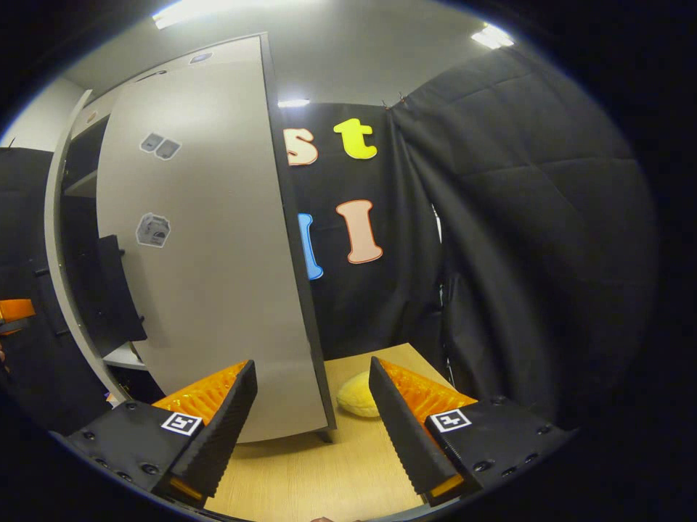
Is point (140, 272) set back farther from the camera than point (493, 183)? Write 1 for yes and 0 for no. 0
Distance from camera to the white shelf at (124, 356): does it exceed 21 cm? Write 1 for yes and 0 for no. 1
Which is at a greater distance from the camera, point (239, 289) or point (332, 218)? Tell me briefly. point (332, 218)
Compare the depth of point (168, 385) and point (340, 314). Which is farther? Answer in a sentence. The more distant is point (340, 314).
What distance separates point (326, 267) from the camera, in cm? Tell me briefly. 96.8 cm.
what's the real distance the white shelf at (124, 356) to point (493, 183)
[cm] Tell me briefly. 117.4 cm
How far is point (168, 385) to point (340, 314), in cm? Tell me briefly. 81.7 cm or so.
